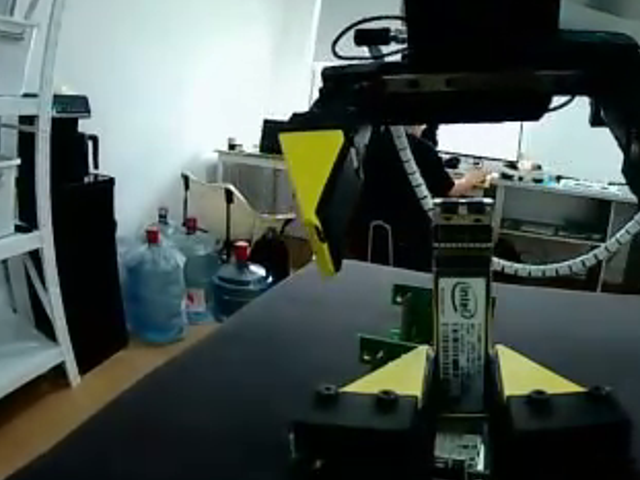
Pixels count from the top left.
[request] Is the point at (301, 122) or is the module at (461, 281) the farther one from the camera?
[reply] The point at (301, 122)
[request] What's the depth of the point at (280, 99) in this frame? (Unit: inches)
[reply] About 133.3 inches
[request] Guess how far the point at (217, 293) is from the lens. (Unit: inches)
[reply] About 68.6 inches
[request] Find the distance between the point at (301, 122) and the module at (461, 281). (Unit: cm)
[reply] About 8.2 centimeters
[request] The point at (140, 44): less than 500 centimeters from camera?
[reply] Yes
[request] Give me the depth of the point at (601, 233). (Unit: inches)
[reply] About 93.1 inches
